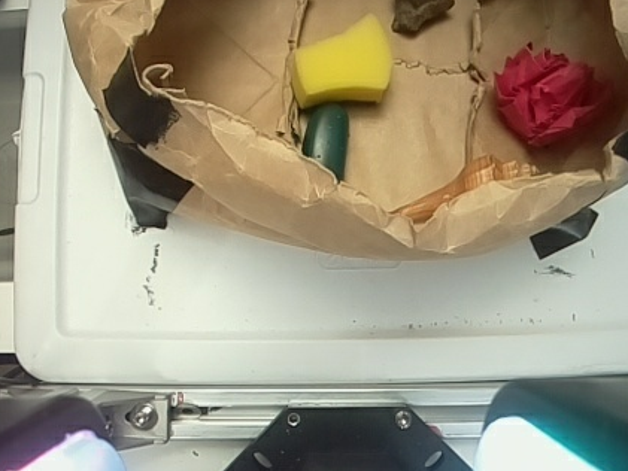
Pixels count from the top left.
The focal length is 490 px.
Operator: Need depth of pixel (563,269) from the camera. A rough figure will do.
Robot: That's 30 cm.
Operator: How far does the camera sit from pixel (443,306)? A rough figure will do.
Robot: Pixel (443,306) sits about 29 cm away.
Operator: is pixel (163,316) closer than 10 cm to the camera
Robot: No.
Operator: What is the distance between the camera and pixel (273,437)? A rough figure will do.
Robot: 26 cm or so.
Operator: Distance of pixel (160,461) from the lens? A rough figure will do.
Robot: Roughly 27 cm from the viewpoint.
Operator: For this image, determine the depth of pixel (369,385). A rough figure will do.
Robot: It's about 28 cm away.
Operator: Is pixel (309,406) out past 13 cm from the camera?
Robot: Yes.
